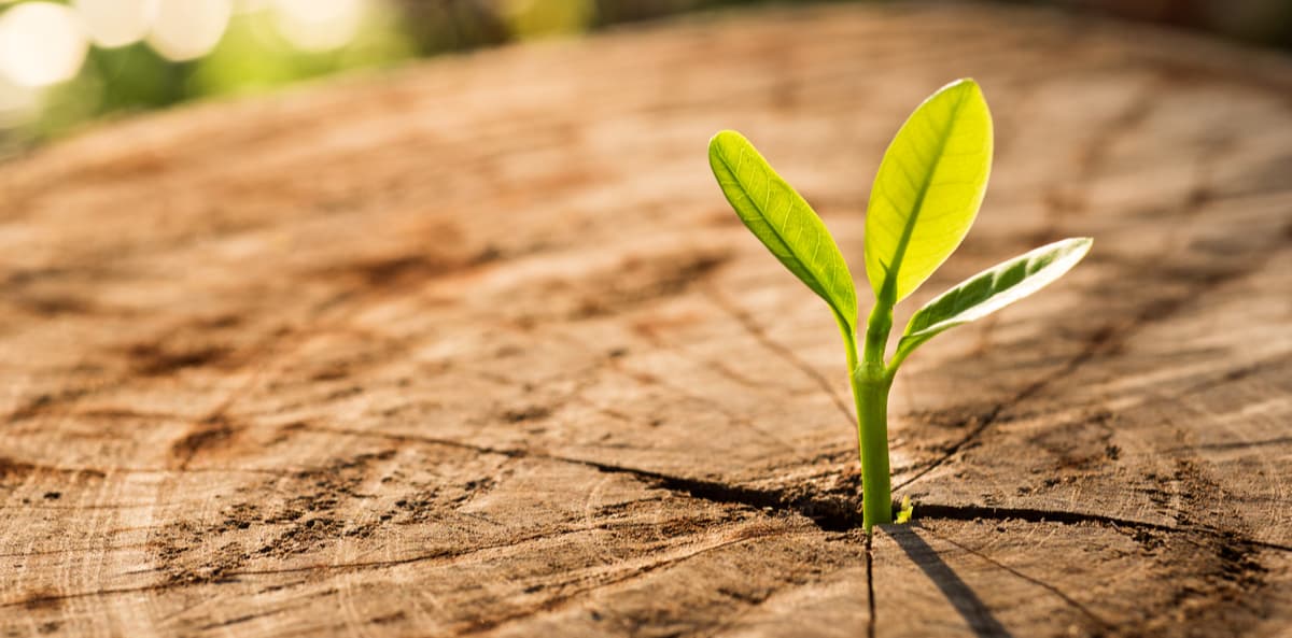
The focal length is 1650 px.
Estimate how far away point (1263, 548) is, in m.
0.294
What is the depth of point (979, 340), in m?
0.382
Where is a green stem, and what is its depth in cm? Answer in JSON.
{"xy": [873, 414], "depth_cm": 30.0}
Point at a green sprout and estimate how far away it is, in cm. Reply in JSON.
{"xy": [896, 250], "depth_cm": 30.2}
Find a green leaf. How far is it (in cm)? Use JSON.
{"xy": [928, 188], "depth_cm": 29.8}
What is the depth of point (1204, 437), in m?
0.328
